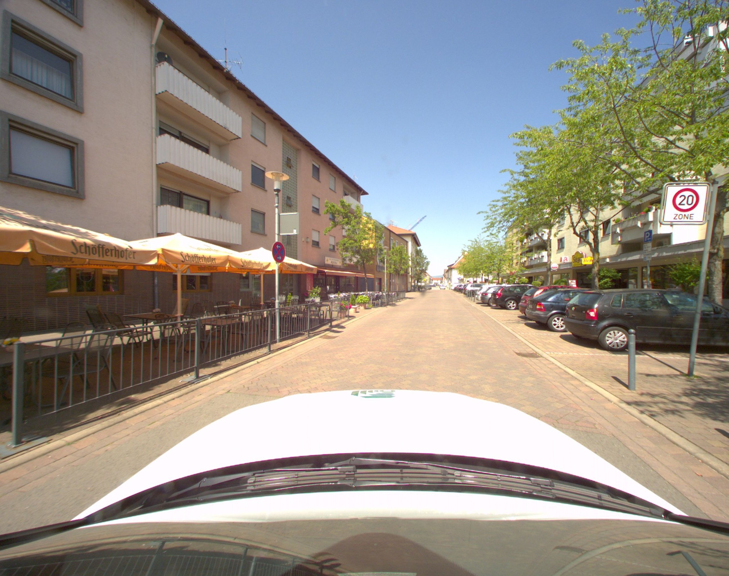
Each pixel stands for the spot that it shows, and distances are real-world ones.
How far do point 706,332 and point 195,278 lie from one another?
17.4 metres

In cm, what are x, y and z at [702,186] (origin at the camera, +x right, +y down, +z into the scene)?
(547, -161, 448)

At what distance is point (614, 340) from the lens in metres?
6.53

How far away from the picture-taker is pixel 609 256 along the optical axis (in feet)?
59.5

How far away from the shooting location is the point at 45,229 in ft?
11.2

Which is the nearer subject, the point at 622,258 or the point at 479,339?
the point at 479,339

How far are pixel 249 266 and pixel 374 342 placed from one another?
12.4 feet

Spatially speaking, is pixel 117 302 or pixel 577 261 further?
pixel 577 261

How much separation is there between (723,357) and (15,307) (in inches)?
695

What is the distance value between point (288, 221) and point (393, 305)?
1373 centimetres

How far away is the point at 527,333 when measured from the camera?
879 centimetres

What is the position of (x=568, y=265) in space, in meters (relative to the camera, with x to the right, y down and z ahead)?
(17.64, -1.86, 24.17)

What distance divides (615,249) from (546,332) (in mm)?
18388

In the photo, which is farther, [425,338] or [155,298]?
[155,298]

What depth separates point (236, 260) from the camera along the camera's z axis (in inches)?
251

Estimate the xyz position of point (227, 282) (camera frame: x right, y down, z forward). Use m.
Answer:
(-7.60, -0.19, 14.58)

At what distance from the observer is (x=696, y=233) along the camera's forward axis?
1413 cm

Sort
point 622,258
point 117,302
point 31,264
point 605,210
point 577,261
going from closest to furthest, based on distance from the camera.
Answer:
point 31,264 → point 117,302 → point 605,210 → point 622,258 → point 577,261

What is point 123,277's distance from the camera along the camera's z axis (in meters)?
10.2

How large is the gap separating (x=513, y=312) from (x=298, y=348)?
12.1 meters

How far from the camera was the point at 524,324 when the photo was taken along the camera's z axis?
1061 cm

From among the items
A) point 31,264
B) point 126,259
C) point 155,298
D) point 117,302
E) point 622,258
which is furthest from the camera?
point 622,258

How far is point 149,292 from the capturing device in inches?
433
